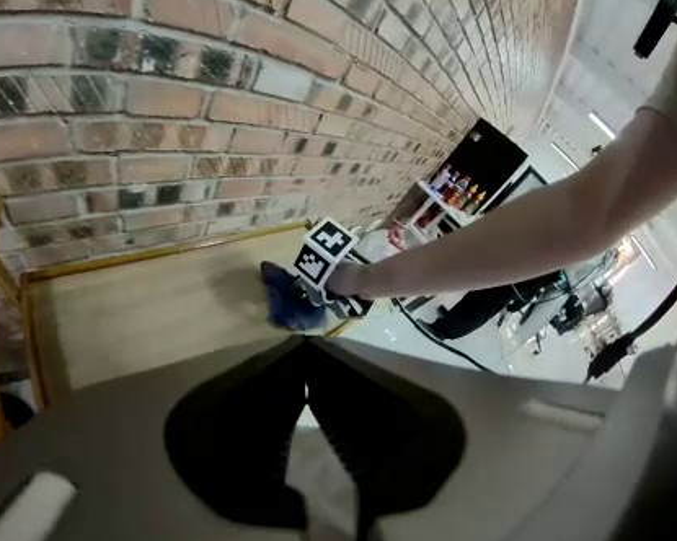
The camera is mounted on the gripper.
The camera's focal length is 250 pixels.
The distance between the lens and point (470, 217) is 1.38 metres.
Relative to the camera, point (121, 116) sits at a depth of 0.20 metres.
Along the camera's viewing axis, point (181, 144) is 0.30 metres out.
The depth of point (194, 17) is 0.16 metres.
